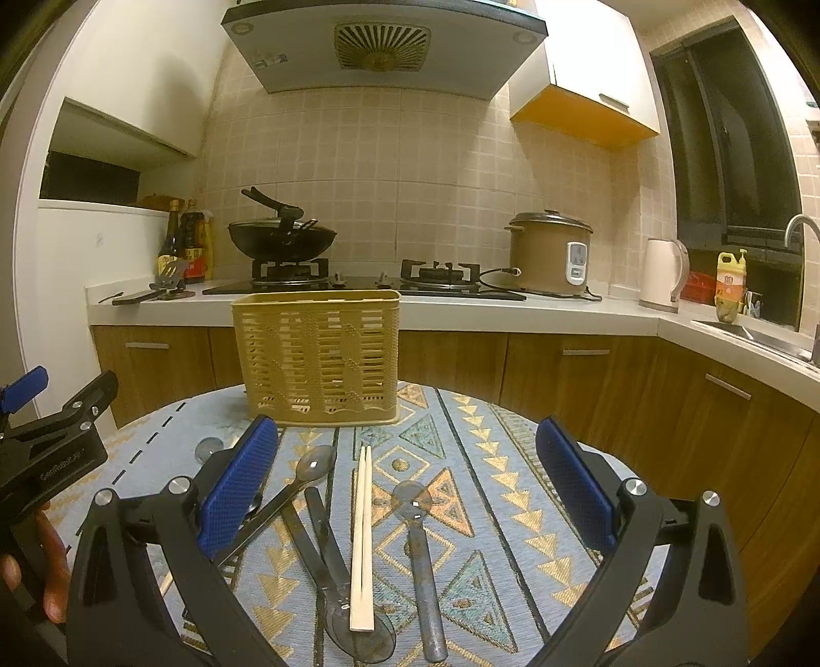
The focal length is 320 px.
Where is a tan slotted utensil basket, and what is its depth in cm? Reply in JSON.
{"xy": [319, 357], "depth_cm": 32.8}
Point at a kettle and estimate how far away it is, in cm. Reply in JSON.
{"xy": [661, 275], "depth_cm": 78.1}
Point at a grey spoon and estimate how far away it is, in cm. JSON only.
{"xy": [421, 544], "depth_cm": 19.5}
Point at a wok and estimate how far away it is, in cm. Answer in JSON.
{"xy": [282, 241], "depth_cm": 70.2}
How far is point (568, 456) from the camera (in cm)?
8.2
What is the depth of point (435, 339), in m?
0.59
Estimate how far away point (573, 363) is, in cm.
64.9
